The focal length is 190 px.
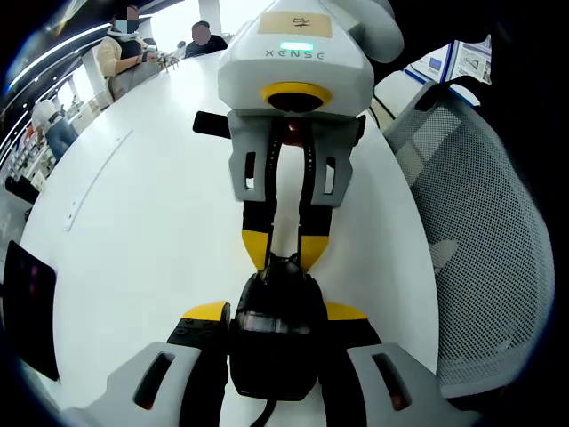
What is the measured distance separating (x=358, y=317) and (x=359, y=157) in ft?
0.792

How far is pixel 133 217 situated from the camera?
0.654 ft

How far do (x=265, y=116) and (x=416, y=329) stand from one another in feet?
0.802

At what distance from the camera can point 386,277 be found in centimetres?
16.9

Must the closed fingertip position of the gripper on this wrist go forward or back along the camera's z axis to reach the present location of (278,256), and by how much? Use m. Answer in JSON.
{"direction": "forward", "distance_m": 0.068}

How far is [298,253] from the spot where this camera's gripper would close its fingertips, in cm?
4.8

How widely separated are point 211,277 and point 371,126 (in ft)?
1.226

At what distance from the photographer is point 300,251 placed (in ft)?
0.490

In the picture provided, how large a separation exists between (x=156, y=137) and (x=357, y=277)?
16.85 inches

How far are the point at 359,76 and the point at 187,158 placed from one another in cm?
27.8

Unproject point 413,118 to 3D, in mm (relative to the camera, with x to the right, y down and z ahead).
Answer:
(230, -170, 234)

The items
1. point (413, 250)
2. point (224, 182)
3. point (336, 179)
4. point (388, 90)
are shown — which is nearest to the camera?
point (336, 179)

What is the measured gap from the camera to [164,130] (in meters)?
0.317

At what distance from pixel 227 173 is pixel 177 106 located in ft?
1.139

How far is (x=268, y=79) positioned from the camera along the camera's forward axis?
52 millimetres

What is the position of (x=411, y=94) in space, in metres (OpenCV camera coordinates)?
(1.392, -1.305, 1.335)

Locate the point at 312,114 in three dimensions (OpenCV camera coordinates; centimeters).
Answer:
(1.9, -6.1, 10.0)

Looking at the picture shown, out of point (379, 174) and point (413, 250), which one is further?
point (379, 174)

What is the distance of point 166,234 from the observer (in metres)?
0.190

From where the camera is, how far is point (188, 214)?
20.5cm

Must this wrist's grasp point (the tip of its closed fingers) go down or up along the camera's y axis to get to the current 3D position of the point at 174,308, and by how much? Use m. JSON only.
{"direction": "down", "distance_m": 0.031}

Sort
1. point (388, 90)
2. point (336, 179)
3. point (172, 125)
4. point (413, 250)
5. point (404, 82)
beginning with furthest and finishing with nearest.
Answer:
point (388, 90)
point (404, 82)
point (172, 125)
point (413, 250)
point (336, 179)

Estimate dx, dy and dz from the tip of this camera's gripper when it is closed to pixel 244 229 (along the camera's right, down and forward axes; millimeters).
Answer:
(-31, -49, 26)

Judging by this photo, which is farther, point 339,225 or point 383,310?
point 339,225

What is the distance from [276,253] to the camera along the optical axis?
185 millimetres

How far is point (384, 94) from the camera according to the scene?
179.8 cm
